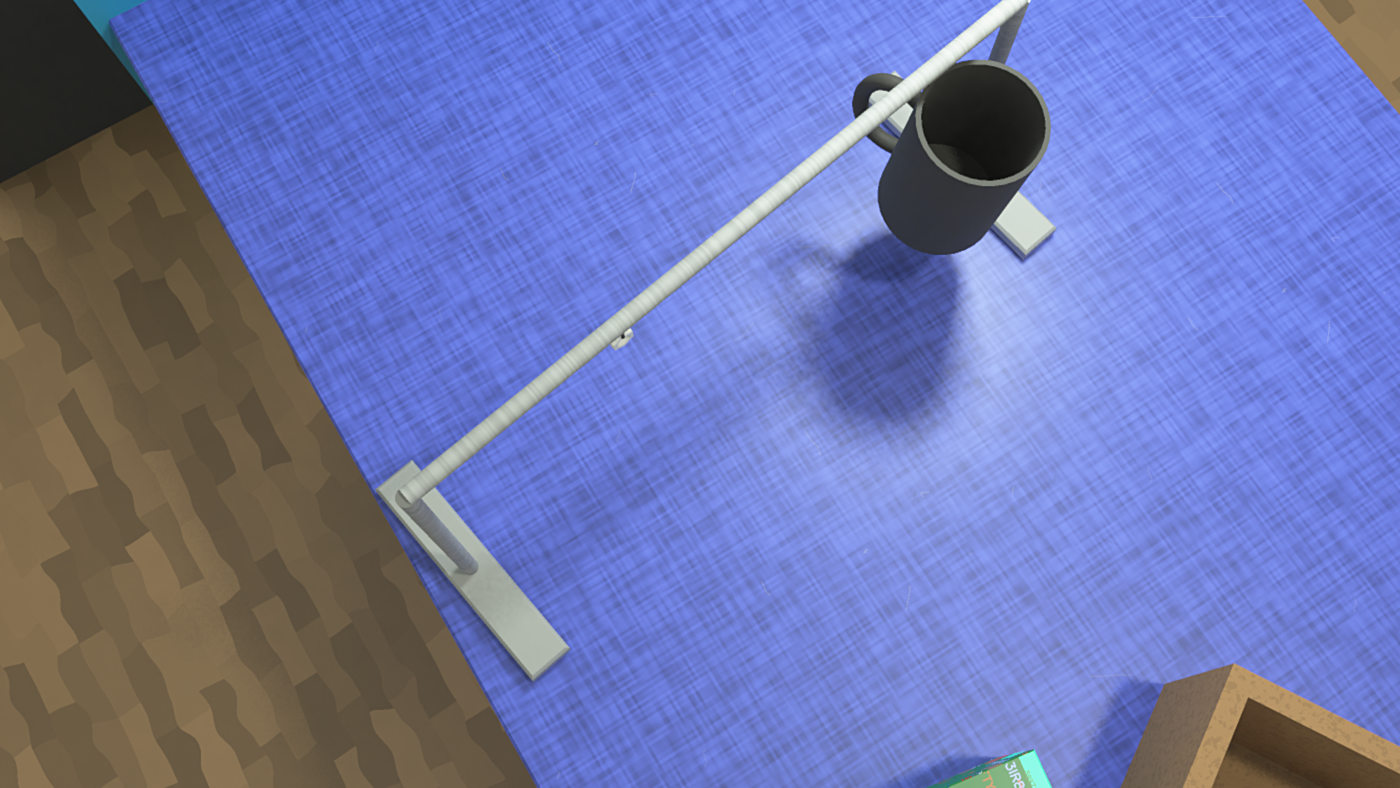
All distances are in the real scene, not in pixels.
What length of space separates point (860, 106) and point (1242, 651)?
0.41 meters

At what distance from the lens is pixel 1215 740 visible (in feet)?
2.44

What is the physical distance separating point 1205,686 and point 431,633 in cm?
115.0

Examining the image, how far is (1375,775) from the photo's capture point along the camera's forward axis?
30.08 inches

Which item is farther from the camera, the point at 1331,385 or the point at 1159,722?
the point at 1331,385

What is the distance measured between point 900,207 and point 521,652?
0.36m

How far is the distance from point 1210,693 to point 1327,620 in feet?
0.53

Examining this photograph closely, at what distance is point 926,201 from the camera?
802 millimetres

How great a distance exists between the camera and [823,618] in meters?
0.88

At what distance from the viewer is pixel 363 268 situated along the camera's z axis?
3.123 feet

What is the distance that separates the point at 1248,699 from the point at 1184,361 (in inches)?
10.18

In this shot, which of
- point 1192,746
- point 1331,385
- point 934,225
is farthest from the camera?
point 1331,385

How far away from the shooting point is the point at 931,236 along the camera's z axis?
0.84 meters

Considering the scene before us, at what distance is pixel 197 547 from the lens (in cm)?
177.7

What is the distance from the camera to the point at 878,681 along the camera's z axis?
0.87 m

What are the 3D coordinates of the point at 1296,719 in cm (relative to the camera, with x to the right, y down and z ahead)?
(31.8, 17.4, 74.5)

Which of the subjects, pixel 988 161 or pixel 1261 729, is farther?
pixel 988 161

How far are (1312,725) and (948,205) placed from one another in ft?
1.12

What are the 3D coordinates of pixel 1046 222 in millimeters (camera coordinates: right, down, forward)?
(235, -116, 947)

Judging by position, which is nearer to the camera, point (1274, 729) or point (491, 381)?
point (1274, 729)

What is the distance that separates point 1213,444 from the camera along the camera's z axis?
35.98 inches

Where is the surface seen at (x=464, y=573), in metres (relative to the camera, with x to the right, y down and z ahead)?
(-0.148, 0.113, 0.879)

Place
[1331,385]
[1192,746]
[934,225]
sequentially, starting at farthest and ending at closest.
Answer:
[1331,385], [934,225], [1192,746]
